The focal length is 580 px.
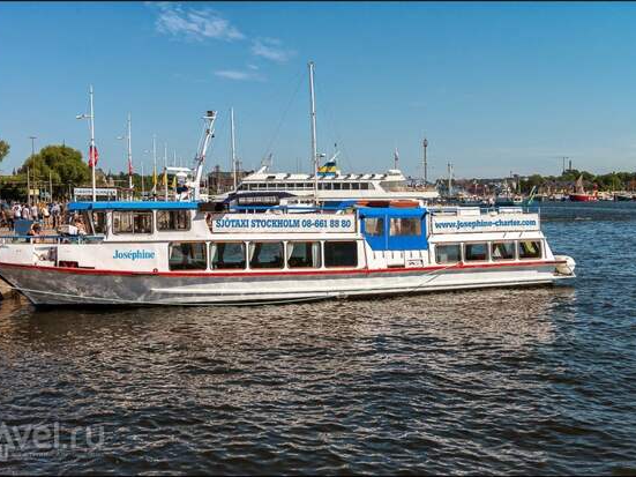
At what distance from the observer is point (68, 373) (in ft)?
46.9

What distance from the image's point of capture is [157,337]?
58.4 feet

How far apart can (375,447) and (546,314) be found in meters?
13.3

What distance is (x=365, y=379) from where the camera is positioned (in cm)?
1434

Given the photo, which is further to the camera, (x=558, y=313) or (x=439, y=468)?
(x=558, y=313)

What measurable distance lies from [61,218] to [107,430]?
111 ft

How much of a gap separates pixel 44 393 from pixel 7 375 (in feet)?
5.58

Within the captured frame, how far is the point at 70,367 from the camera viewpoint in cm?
1476

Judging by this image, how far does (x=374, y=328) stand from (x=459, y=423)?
300 inches

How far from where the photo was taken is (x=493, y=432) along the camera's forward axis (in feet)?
37.4

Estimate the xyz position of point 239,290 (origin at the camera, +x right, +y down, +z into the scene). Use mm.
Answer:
(-3037, 2009, 22436)

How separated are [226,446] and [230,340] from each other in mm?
7095

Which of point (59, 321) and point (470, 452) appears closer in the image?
point (470, 452)

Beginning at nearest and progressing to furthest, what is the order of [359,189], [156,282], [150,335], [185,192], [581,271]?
[150,335]
[156,282]
[185,192]
[581,271]
[359,189]

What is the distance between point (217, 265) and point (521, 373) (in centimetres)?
1199

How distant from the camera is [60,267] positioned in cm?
2070

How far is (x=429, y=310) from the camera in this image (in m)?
22.3

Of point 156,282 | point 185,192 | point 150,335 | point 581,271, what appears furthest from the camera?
point 581,271

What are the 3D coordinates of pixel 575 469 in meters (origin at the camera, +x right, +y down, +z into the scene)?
(4.39, 3.94, 10.03)

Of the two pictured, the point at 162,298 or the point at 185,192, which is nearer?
the point at 162,298

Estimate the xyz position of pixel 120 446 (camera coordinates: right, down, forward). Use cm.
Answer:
(-362, 381, 1058)

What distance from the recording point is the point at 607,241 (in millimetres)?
54093

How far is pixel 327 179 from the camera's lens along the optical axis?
78.8 m
